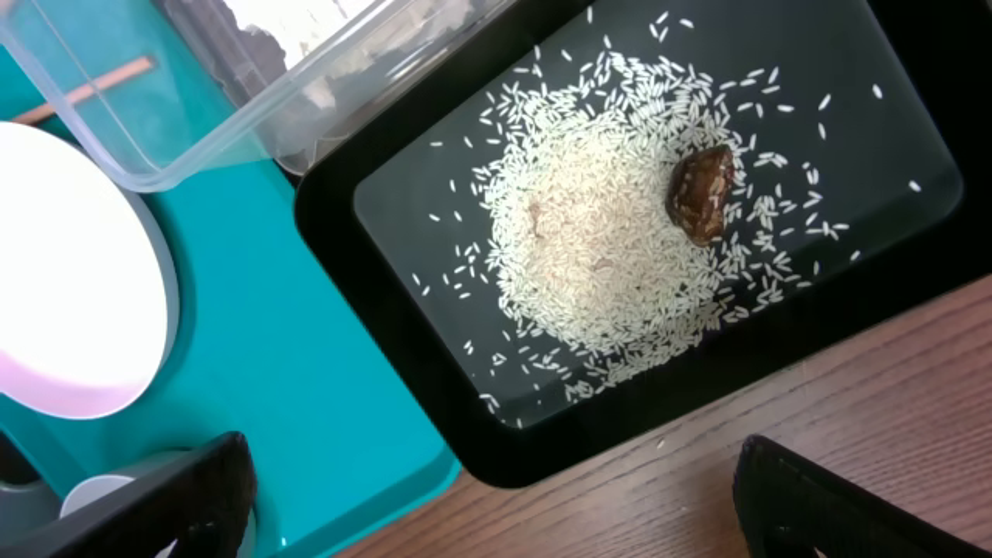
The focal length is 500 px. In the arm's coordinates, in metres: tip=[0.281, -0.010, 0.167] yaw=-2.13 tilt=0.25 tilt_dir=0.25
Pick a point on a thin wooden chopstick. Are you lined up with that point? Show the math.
Thin wooden chopstick: pixel (140, 64)
Where the gripper would land: (552, 263)
Gap right in the image: about -0.179 m
Gap up in the image: about 0.091 m
Image right, in the arm's axes = (cos(yaw), sin(yaw)) = (cos(-2.13), sin(-2.13)) = (-0.531, -0.848)
Image up, in the arm's axes = (-sin(yaw), cos(yaw)) = (0.848, -0.531)
Move = gap right * image right + gap up * image up = -0.179 * (-0.531, -0.848) + 0.091 * (0.848, -0.531) = (0.172, 0.103) m
Goal = tip + move = (0.281, -0.010) + (0.172, 0.103) = (0.453, 0.093) m
Distance to move = sqrt(0.172^2 + 0.103^2) = 0.200 m
Lined up (within 0.02 m)? 0.200 >= 0.02, so no
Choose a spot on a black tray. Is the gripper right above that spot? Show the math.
Black tray: pixel (938, 39)
Where the gripper would land: (552, 263)
Gap right in the image: about 0.148 m
Gap up in the image: about 0.100 m
Image right, in the arm's axes = (cos(yaw), sin(yaw)) = (cos(-2.13), sin(-2.13)) = (-0.531, -0.848)
Image up, in the arm's axes = (-sin(yaw), cos(yaw)) = (0.848, -0.531)
Move = gap right * image right + gap up * image up = 0.148 * (-0.531, -0.848) + 0.100 * (0.848, -0.531) = (0.006, -0.179) m
Goal = tip + move = (0.281, -0.010) + (0.006, -0.179) = (0.287, -0.189) m
Distance to move = sqrt(0.006^2 + (-0.179)^2) = 0.179 m
Lined up (within 0.02 m)? 0.179 >= 0.02, so no
